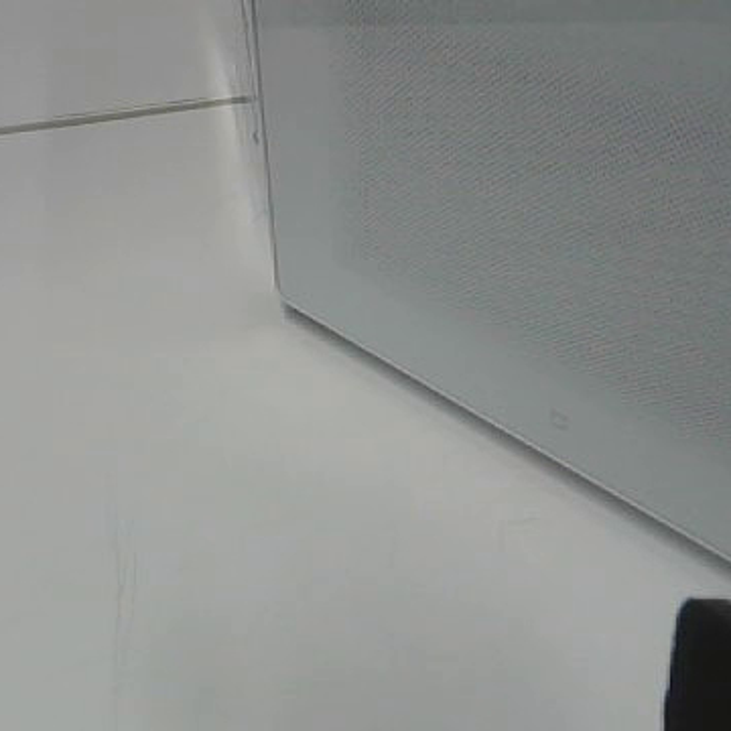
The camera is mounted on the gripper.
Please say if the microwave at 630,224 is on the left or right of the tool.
right
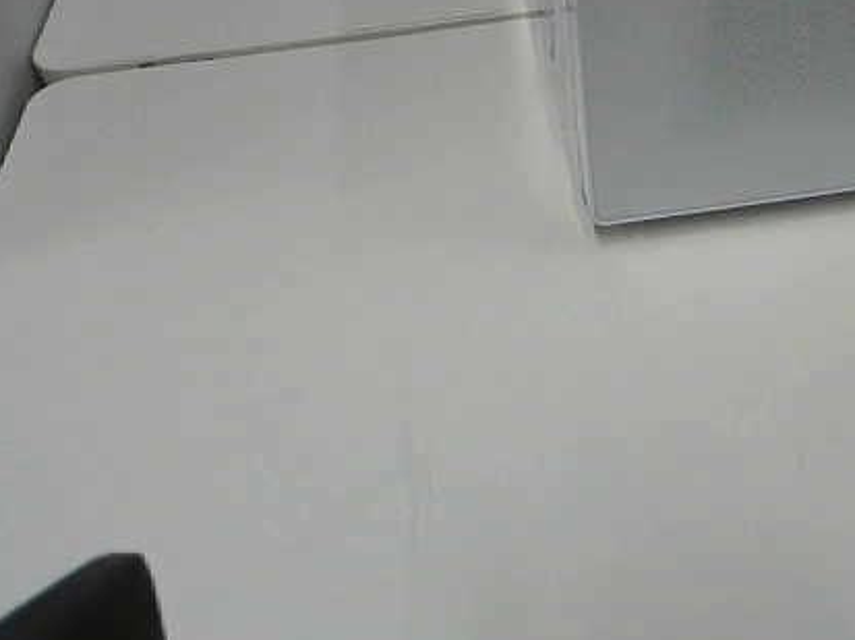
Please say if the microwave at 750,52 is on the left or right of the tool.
right
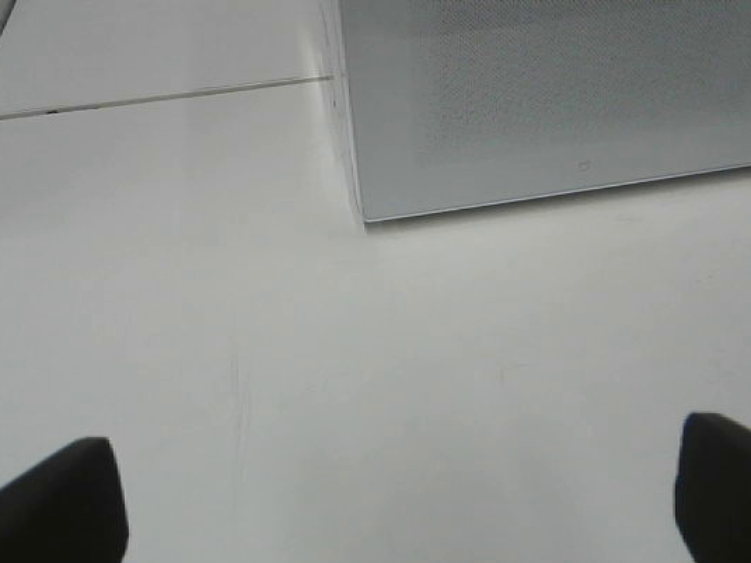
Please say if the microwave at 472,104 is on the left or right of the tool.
right
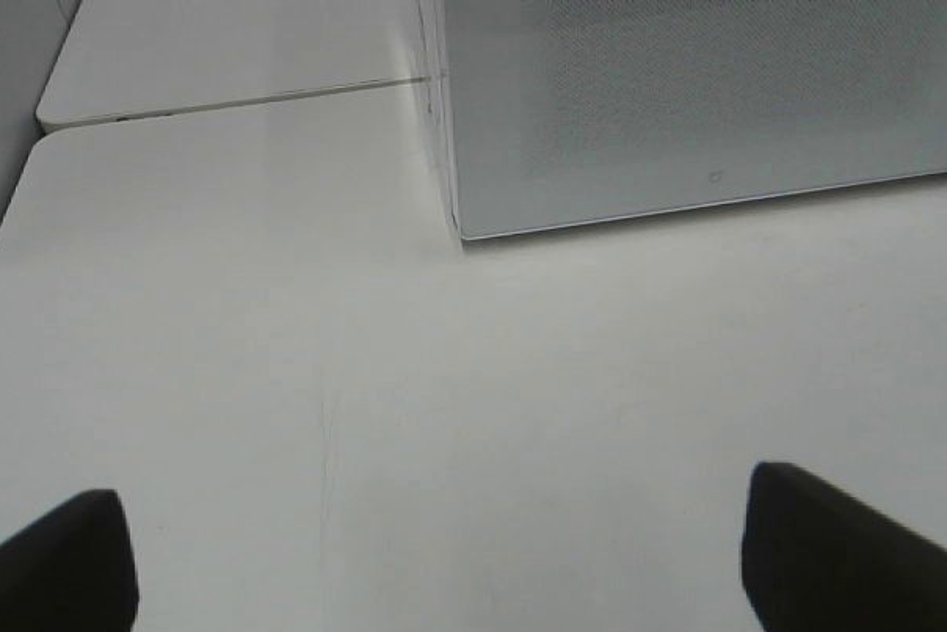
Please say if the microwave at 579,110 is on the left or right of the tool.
right
